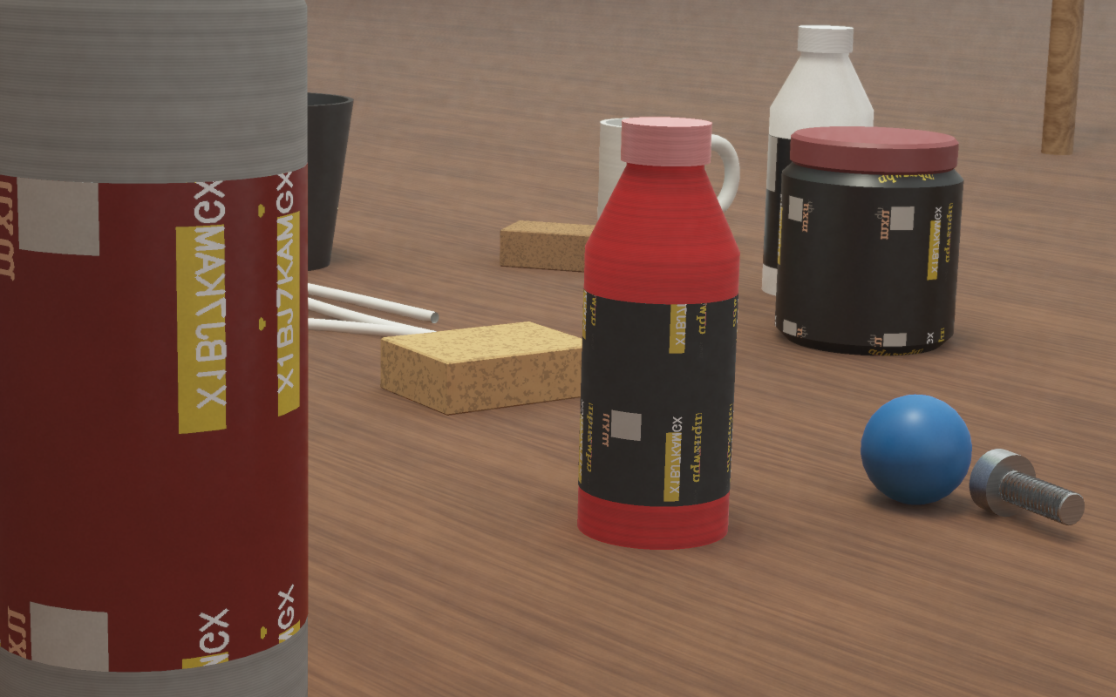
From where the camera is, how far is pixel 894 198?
0.980 m

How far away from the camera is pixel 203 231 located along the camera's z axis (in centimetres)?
44.9

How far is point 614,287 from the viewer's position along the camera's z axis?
0.680 meters

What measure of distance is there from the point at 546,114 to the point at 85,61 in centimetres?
167.1

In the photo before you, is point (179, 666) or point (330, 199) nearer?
point (179, 666)

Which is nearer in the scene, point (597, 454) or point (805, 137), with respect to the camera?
point (597, 454)

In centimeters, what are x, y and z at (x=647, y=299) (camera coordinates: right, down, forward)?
(2.9, -1.6, 67.6)

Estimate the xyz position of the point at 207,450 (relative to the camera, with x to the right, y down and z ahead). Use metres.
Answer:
(-0.077, 0.022, 0.459)

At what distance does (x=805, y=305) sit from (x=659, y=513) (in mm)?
336

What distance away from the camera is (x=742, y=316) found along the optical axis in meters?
1.090

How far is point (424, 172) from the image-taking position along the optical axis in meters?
1.632

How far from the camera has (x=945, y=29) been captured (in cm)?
378.3

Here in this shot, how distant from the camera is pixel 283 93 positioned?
46.0cm

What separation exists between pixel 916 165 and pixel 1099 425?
0.171 metres

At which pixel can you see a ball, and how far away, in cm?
(916,450), 73.2 cm

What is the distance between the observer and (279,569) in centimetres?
48.0

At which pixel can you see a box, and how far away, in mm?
[544, 246], 1210 mm

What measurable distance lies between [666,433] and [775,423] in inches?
7.46

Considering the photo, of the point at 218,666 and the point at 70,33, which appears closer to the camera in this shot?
the point at 70,33
